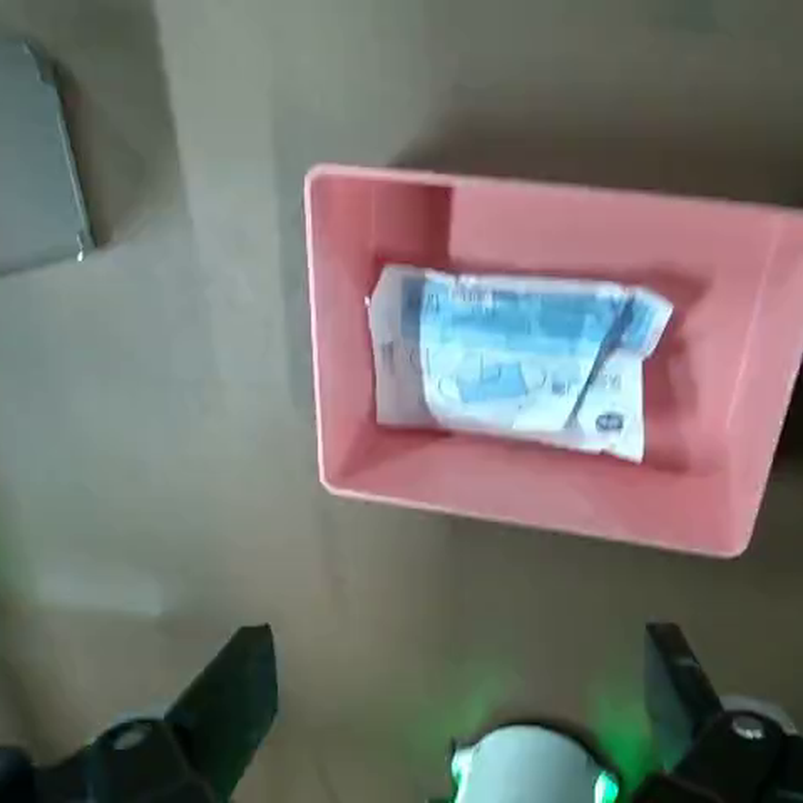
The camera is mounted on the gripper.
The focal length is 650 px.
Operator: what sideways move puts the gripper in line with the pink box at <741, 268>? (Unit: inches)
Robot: 7.3 in right
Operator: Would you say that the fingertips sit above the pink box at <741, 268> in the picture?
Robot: no
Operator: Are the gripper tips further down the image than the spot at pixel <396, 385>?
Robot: yes
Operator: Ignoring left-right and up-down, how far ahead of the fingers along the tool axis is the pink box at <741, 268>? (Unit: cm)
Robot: 33.8 cm
